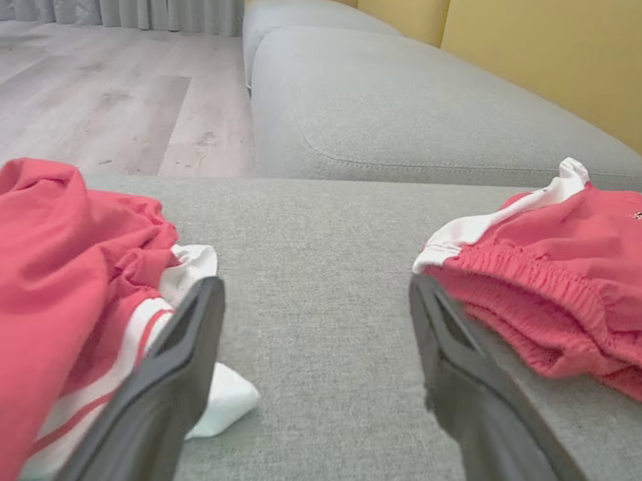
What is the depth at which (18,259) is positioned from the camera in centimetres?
17.6

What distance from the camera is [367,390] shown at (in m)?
0.198

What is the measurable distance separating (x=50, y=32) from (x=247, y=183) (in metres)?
3.158

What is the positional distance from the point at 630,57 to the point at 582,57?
12.1cm

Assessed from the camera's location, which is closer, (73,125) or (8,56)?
(73,125)

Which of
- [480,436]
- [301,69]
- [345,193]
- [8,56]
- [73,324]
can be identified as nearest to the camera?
[480,436]

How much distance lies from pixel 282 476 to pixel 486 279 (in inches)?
5.06

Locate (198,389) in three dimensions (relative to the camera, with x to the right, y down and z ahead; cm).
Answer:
(-2.2, 2.7, 8.2)

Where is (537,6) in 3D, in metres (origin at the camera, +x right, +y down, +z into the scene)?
(0.494, -0.533, 1.064)

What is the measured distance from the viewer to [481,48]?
4.288 feet

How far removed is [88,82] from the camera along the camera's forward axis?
1.969 metres

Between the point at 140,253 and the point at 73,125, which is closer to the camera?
the point at 140,253

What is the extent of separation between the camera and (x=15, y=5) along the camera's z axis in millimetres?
3064

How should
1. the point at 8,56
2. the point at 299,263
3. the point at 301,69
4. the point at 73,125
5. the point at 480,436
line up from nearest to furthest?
the point at 480,436 → the point at 299,263 → the point at 301,69 → the point at 73,125 → the point at 8,56

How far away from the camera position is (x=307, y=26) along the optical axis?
148.9 cm

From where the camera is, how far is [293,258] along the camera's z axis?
280 millimetres

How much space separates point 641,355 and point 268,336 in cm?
16.4

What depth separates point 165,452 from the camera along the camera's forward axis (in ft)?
0.235

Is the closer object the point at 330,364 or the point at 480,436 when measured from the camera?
the point at 480,436

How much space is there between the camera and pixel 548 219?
27.2cm

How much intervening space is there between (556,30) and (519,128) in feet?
1.578

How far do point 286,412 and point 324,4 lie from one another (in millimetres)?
2257

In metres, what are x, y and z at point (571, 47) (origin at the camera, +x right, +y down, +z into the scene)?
(0.507, -0.392, 0.946)
